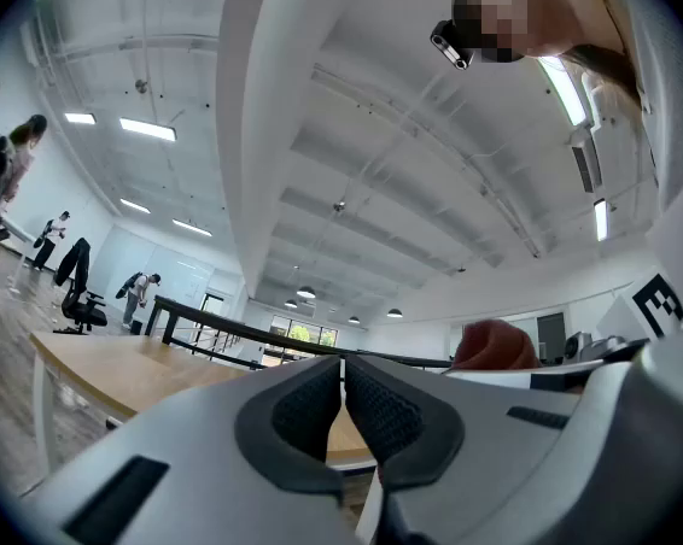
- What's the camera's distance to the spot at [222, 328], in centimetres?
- 112.0 cm
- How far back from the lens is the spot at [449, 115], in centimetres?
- 162.1 cm
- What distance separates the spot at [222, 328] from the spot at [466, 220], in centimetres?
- 437.2 cm
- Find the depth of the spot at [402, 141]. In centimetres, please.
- 223.0 cm
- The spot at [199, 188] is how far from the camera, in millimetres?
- 3718 mm
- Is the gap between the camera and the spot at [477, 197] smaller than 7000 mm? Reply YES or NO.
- YES
